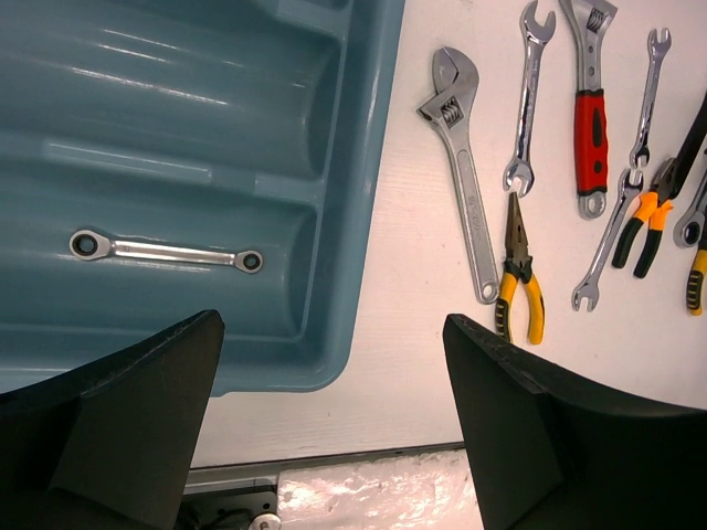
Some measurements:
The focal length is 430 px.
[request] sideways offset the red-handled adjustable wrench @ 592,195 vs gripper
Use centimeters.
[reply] In the left-right direction, the red-handled adjustable wrench @ 592,195 is displaced from the claw by 26.3 centimeters to the right.
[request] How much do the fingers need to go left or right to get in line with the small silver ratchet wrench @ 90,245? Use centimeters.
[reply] The TCP must translate sideways to align with the small silver ratchet wrench @ 90,245, by 18.3 centimeters to the left.
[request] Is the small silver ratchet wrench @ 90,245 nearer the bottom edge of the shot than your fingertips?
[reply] No.
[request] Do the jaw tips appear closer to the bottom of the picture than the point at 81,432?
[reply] No.
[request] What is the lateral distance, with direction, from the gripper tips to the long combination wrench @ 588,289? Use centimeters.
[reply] Measured left/right from the fingertips, the long combination wrench @ 588,289 sits 27.5 centimeters to the right.
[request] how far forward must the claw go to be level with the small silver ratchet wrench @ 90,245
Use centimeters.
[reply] The small silver ratchet wrench @ 90,245 lies ahead of the gripper tips, along the gripper axis, by 12.9 centimeters.
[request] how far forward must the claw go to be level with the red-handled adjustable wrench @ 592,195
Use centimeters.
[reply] The along-axis distance from the fingertips to the red-handled adjustable wrench @ 592,195 works out to 27.1 centimeters.
